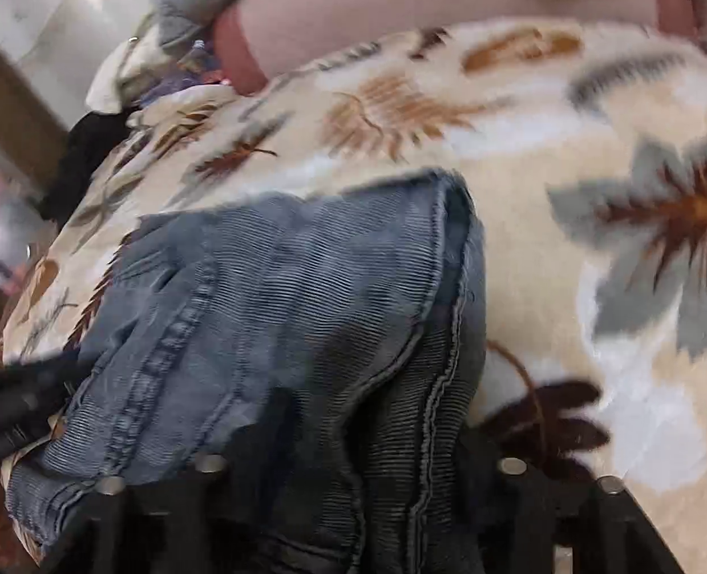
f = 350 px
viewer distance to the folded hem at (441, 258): 113 mm
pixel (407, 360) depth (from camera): 99 mm
